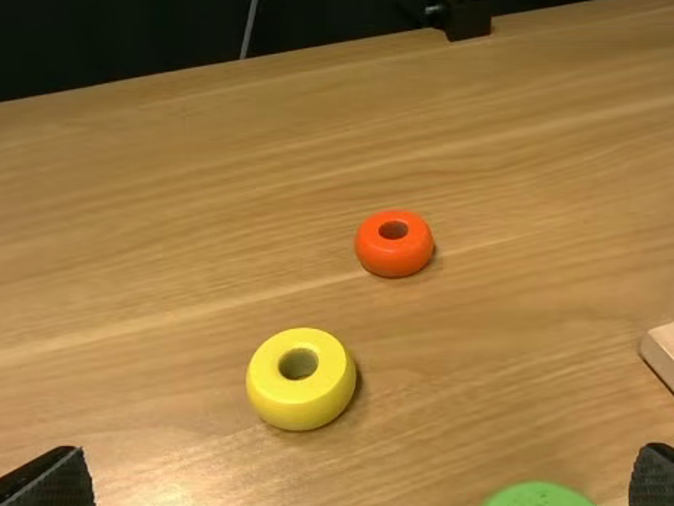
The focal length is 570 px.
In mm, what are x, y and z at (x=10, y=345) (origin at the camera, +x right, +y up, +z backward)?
(-172, -49, -304)

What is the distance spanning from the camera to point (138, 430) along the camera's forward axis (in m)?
0.254

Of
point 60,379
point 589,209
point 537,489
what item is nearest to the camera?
point 537,489

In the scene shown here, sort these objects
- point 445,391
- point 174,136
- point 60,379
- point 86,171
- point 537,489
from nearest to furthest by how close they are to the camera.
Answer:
point 537,489
point 445,391
point 60,379
point 86,171
point 174,136

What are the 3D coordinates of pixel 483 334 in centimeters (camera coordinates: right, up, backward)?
(7.2, -4.0, -27.8)

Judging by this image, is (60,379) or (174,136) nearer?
(60,379)

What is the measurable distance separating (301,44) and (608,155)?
0.442 m

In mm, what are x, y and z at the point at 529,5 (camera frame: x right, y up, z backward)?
(247, 316, -734)

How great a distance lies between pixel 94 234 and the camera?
37.5cm

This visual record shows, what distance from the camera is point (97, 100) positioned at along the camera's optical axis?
0.544m

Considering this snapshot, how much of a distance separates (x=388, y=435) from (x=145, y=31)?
57.4 cm

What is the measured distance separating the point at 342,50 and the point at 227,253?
0.318 metres

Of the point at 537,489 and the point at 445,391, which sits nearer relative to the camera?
the point at 537,489

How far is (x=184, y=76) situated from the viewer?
56.6cm

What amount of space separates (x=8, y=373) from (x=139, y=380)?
0.235 ft

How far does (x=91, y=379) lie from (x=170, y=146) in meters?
0.231

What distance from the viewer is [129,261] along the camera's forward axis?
0.350 meters

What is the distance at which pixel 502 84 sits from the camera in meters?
0.492

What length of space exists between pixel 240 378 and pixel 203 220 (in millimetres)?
137

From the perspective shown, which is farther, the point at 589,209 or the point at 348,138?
the point at 348,138

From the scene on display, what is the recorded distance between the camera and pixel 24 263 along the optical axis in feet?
1.177

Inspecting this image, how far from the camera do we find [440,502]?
0.214 metres

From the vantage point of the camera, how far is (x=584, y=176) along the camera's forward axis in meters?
0.374
